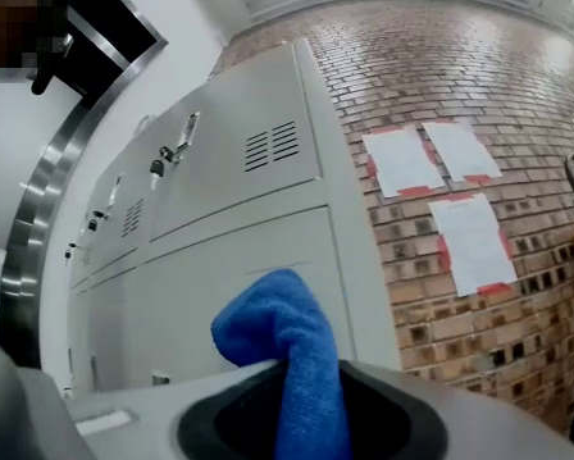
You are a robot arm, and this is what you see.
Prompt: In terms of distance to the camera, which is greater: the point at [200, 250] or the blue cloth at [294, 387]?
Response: The point at [200, 250]

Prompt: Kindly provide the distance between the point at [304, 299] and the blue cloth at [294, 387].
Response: Roughly 1.9 inches

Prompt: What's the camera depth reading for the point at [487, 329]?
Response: Roughly 12.5 inches

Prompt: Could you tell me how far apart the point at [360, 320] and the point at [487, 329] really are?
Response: Roughly 22.4 inches

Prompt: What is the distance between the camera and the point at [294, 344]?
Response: Roughly 3.6 inches

